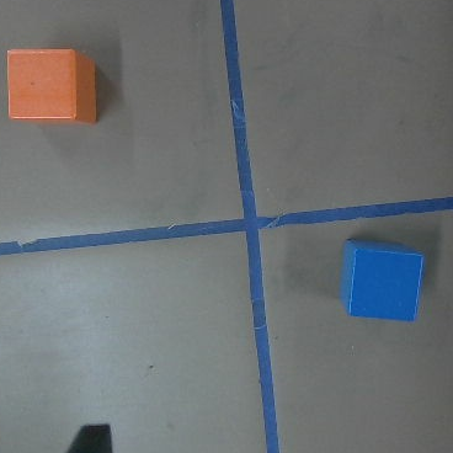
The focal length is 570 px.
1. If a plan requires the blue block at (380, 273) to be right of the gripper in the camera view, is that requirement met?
yes
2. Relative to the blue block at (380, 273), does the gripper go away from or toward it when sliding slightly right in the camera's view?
toward
